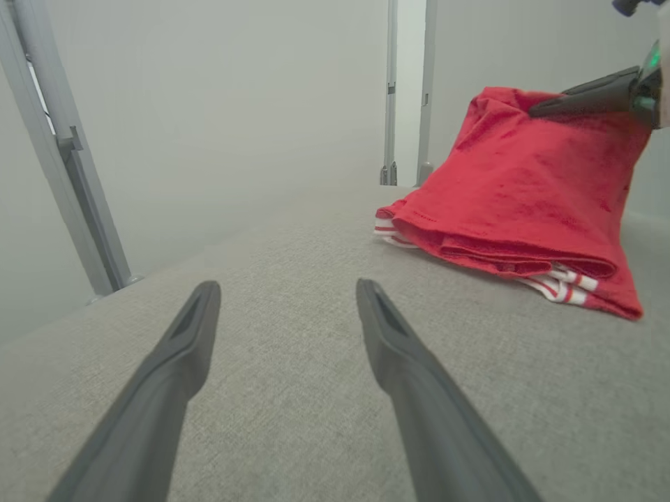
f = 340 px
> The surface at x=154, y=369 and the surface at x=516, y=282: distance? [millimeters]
Around 256 mm.
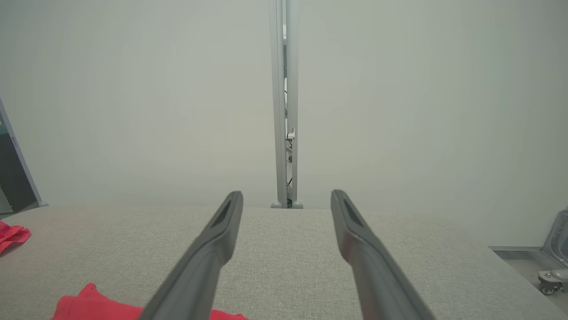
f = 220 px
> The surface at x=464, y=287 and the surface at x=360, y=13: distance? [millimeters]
Around 650 mm.
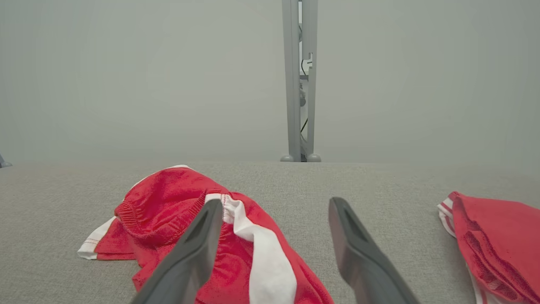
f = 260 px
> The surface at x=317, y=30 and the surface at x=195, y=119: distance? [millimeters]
Around 378 mm.
